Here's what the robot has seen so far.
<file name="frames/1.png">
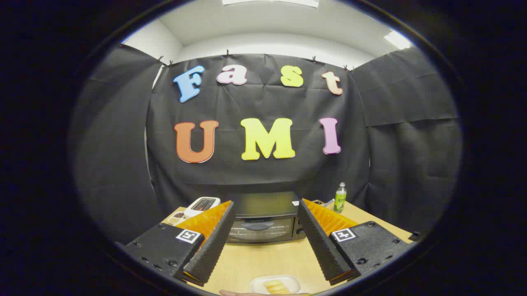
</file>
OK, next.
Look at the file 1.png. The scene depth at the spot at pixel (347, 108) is 91.7 centimeters.
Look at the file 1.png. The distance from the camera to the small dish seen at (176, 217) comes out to 51.2 centimeters.
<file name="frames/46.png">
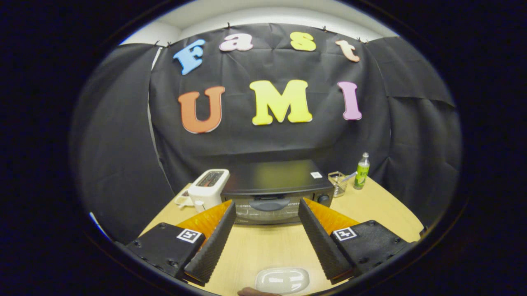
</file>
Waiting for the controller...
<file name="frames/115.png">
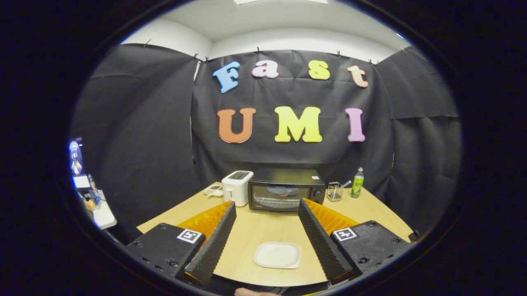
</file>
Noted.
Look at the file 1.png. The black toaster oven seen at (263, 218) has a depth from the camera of 36.6 centimeters.
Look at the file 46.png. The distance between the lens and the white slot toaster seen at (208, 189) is 40.5 centimeters.
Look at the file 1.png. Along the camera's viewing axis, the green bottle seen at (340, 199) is 58.7 centimeters out.
